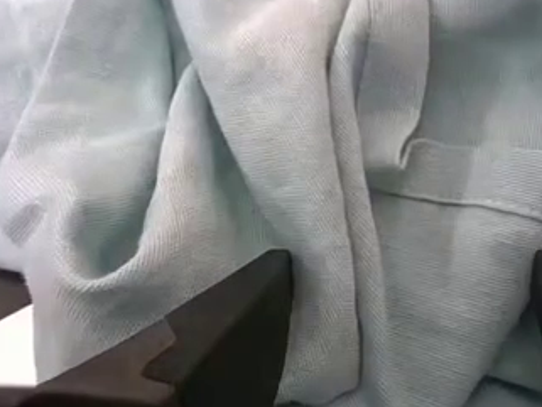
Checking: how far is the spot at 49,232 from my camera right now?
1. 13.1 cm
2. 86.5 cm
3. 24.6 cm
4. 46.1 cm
1
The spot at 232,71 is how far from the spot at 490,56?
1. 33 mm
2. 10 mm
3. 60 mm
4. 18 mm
3
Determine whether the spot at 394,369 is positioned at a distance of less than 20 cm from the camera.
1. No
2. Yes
2
